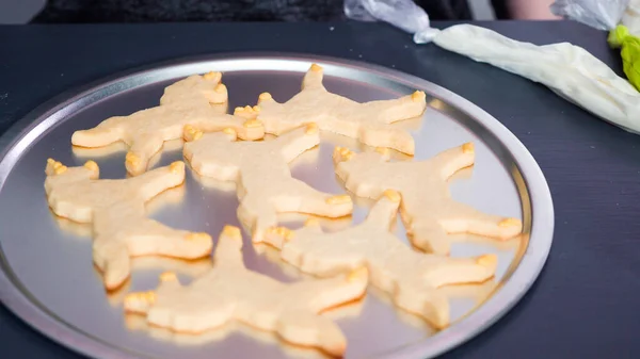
- est. distance the surface at (92, 277) to the sugar cookie at (387, 261): 14.7 centimeters.
- spatial distance the surface at (8, 42) to the surface at (221, 86): 15.5 centimeters.
- the sugar cookie at (387, 261) depth value: 63.4 centimeters.
- deeper object, the surface at (221, 86) vs the surface at (92, 277): The surface at (221, 86).
